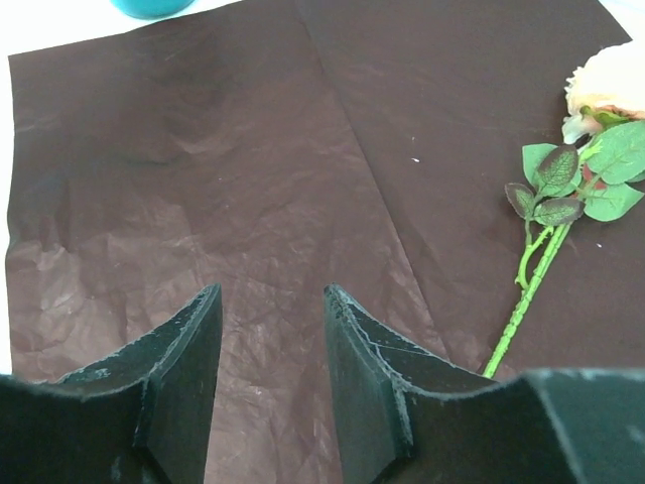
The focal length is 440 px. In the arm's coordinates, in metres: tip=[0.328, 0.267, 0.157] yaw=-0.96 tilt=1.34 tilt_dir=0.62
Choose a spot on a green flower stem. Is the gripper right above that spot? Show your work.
Green flower stem: pixel (561, 229)
Spot straight below the gripper: (285, 367)
Error right in the image: about 0.184 m
Error up in the image: about 0.083 m
Image right, in the arm's axes = (cos(yaw), sin(yaw)) = (cos(-0.96), sin(-0.96)) = (0.574, -0.819)
Image up, in the arm's axes = (-sin(yaw), cos(yaw)) = (0.819, 0.574)
Move = error right * image right + error up * image up = 0.184 * (0.574, -0.819) + 0.083 * (0.819, 0.574) = (0.174, -0.103) m
Goal = tip + move = (0.328, 0.267) + (0.174, -0.103) = (0.502, 0.164) m
Length of the move = sqrt(0.174^2 + (-0.103)^2) = 0.202 m
Lined up (within 0.02 m)? 0.202 >= 0.02, so no
